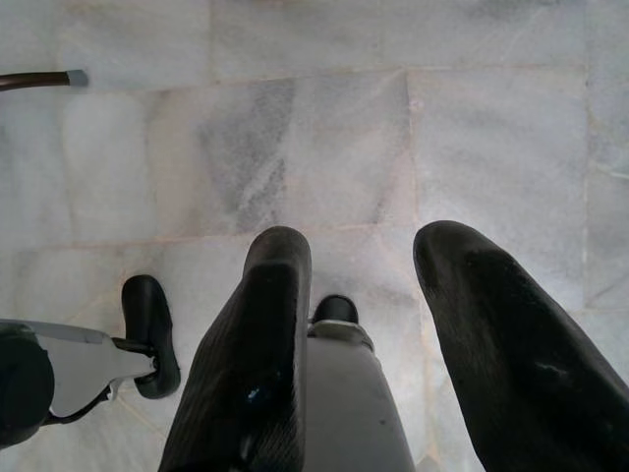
How far into the scene is the point at 305,79, counting from the camera?
A) 24.7 inches
B) 8.5 inches
C) 14.5 inches
D) 5.0 inches
A
How far apart are the point at 139,229 and the point at 206,202 in real space, point to point?
A) 4.7 inches
B) 2.2 inches
A
Tell me if the point at 605,255 is beyond 15 inches from the camera.
A) Yes
B) No
A
Tell me the distance from the camera to the point at 141,433.
A) 25.0 inches
B) 49.2 inches
C) 69.0 inches
D) 35.1 inches
A
How far does the point at 139,229 lie from the point of view of this shot?
A) 25.2 inches
B) 13.6 inches
C) 46.7 inches
D) 86.6 inches
A
Estimate, in the real 3D scene, the distance from the point at 252,106 to the point at 141,433.
A) 21.8 inches
B) 12.5 inches
C) 4.2 inches
D) 7.2 inches
A
Give me the range from the camera to the point at 437,154.
A) 7.2 inches
B) 3.9 inches
C) 13.2 inches
D) 24.1 inches
D
